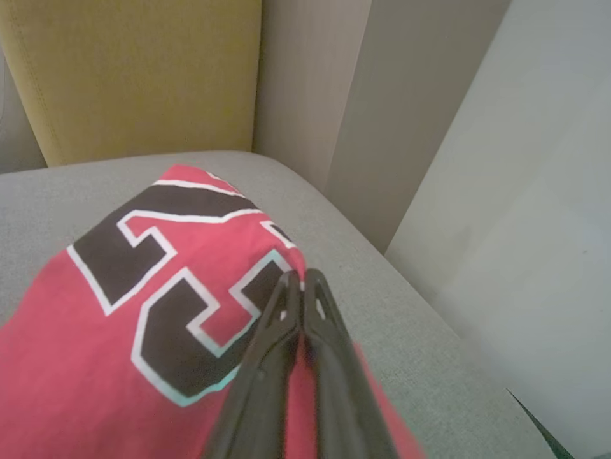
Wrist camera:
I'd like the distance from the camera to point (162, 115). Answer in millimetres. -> ~434 millimeters.
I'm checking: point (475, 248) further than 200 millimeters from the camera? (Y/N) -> Y.
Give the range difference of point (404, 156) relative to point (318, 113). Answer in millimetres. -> ~92 millimeters.
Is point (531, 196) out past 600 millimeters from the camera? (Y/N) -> N.
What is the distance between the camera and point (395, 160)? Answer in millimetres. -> ~515 millimeters.
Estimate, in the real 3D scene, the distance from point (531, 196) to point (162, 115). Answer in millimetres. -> ~531 millimeters.
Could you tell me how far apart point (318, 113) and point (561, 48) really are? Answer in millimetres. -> ~313 millimeters.
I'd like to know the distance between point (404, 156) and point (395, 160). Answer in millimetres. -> ~19 millimeters.
